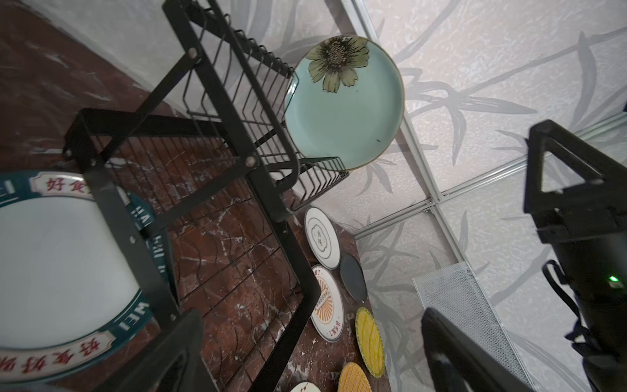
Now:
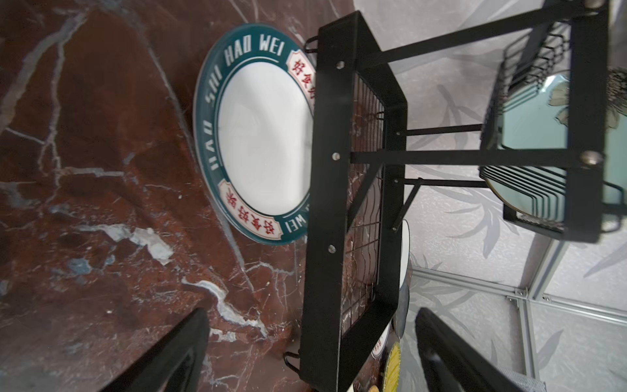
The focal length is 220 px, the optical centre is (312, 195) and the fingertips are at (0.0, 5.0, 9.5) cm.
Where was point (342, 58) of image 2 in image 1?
[90, 155]
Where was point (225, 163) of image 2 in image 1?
out of view
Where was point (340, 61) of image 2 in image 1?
[91, 158]
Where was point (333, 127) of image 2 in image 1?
[118, 215]
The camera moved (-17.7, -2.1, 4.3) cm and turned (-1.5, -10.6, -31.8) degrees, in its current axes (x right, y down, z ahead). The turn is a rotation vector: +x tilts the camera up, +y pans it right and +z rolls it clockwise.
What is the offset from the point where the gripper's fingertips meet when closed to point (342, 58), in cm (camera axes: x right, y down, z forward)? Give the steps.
In image 1: (90, 155)
Lens distortion: small
Corrected for the turn = (90, 155) rotated by (1.5, 10.6, 31.8) degrees = (203, 67)
Shift in x = 203 - 342 = -139 px
Pixels from centre = 203 - 312 = -109 px
Depth = (focal length · move right - pixels from centre · move ahead) / shift = (220 · (-17.7) - (-109) · 4.3) / (-139) = (-3894 - (-468.7)) / (-139) = -3425.3 / (-139) = 24.6 cm
Right of the camera ≈ 3.4 cm
Down from the camera ≈ -14.3 cm
Offset = (right, down, depth) - fingertips = (3.4, -14.3, 24.6) - (0.0, 5.0, 9.5) = (3.4, -19.3, 15.1) cm
Would the fingertips close on that exact spot? no
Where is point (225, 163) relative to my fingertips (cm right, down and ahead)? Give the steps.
In image 1: out of view, so can't triangulate
Depth by eye ≈ 18.4 cm
Right of the camera ≈ -7.3 cm
Down from the camera ≈ -2.5 cm
Offset = (right, down, depth) - fingertips = (-7.3, -2.5, 18.4) - (0.0, 5.0, 9.5) = (-7.3, -7.5, 8.9) cm
Would the fingertips close on that exact spot? no
